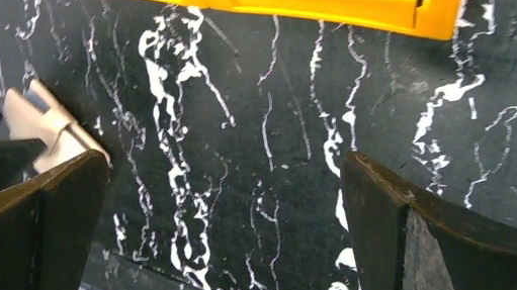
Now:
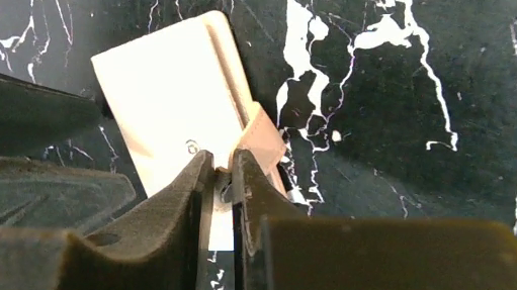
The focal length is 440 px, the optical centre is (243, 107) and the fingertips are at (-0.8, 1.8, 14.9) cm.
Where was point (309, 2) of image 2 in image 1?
[155, 61]
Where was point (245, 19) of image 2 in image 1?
[129, 74]
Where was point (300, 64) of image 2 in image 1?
[160, 93]
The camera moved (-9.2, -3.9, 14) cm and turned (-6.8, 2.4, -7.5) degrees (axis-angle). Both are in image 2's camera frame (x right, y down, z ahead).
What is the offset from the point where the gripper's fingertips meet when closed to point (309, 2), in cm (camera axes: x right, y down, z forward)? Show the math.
Match in image 1: (155, 61)
Lens distortion: small
Without the rotation = (155, 61) rotated by (6.8, -2.4, 7.5) degrees = (144, -6)
Shift in x = 144 - 309 = -165 px
Pixels from centre = 144 - 243 = -99 px
Depth = (focal length * move right - pixels from centre * move ahead) / shift = (440 * (-9.2) - (-99) * 14) / (-165) = (-4048 - (-1386)) / (-165) = -2662 / (-165) = 16.1 cm
Right of the camera = (x - centre x) * depth / focal length = (309 - 243) * 16.1 / 440 = 2.4 cm
Down from the camera = (y - centre y) * depth / focal length = (2 - 107) * 16.1 / 440 = -3.8 cm
From the fingertips = (right, down, depth) - fingertips = (2.4, -3.8, 16.1) - (-0.8, 1.8, 14.9) = (3.2, -5.6, 1.2) cm
Between the fingers? no
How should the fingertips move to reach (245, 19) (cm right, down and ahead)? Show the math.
Match in image 1: (129, 74)
Lens distortion: small
Without the rotation = (129, 74) rotated by (6.8, -2.4, 7.5) degrees = (116, 4)
Shift in x = 116 - 245 = -129 px
Pixels from centre = 116 - 243 = -127 px
Depth = (focal length * move right - pixels from centre * move ahead) / shift = (440 * (-9.2) - (-127) * 14) / (-129) = (-4048 - (-1778)) / (-129) = -2270 / (-129) = 17.6 cm
Right of the camera = (x - centre x) * depth / focal length = (245 - 243) * 17.6 / 440 = 0.1 cm
Down from the camera = (y - centre y) * depth / focal length = (19 - 107) * 17.6 / 440 = -3.5 cm
From the fingertips = (right, down, depth) - fingertips = (0.1, -3.5, 17.6) - (-0.8, 1.8, 14.9) = (0.9, -5.3, 2.7) cm
Between the fingers? no
